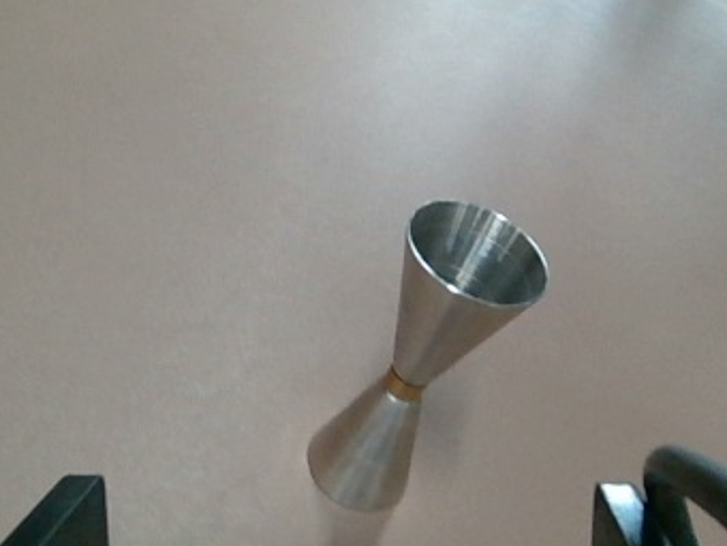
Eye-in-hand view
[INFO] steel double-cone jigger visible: yes
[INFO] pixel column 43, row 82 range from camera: 440mm
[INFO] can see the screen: no
